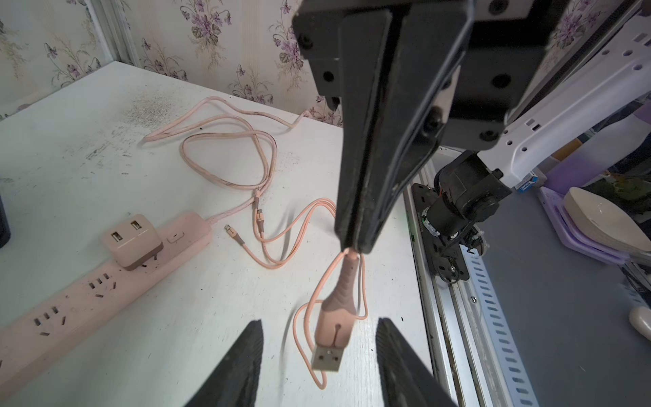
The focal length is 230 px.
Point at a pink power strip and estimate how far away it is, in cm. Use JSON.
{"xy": [62, 321], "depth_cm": 21.6}
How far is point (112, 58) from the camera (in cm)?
56.3
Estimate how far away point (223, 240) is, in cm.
32.9
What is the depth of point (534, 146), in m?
0.291
